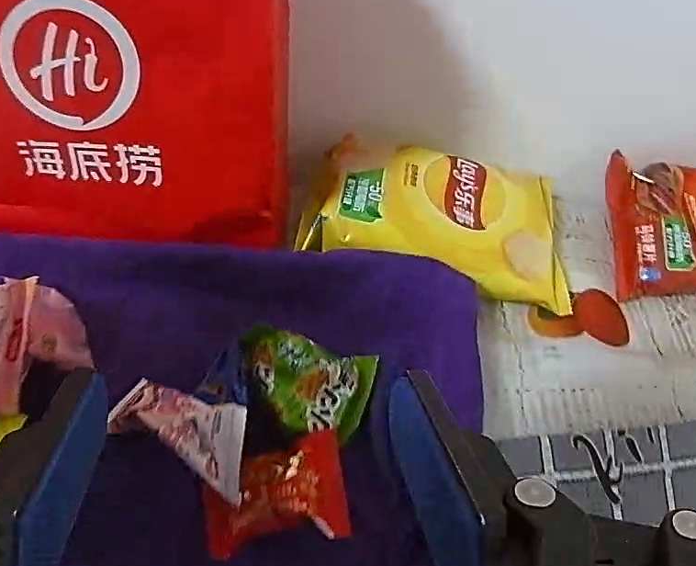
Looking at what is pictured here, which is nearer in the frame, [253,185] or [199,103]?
[199,103]

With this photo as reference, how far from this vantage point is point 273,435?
27.2cm

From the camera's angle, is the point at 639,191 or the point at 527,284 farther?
the point at 639,191

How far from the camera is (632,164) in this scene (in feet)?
1.469

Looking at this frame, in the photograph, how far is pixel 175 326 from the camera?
32.8 cm

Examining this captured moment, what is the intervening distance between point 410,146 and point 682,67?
0.820 feet

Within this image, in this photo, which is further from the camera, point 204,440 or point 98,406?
point 204,440

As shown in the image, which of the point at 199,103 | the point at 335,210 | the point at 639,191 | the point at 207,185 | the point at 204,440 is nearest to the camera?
the point at 204,440

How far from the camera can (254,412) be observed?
270 millimetres

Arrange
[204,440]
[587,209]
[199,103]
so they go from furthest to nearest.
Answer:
[587,209] → [199,103] → [204,440]

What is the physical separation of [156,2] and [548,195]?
1.017 ft

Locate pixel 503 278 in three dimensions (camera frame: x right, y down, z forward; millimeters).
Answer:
(101, -1, 359)

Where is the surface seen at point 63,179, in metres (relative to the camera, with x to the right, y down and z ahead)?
(-0.171, -0.061, 0.309)

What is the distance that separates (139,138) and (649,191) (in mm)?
374

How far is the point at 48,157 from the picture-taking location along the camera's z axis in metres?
0.297

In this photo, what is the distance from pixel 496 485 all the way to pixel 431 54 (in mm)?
352

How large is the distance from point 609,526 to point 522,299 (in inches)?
11.67

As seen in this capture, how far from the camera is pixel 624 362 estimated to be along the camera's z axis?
35.5cm

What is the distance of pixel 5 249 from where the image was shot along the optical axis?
0.320m

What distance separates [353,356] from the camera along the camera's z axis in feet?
1.071

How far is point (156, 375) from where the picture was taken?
306 millimetres

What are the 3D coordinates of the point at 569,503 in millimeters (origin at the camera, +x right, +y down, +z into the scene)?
(35, 34, 79)

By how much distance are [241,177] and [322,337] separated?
10.5 cm
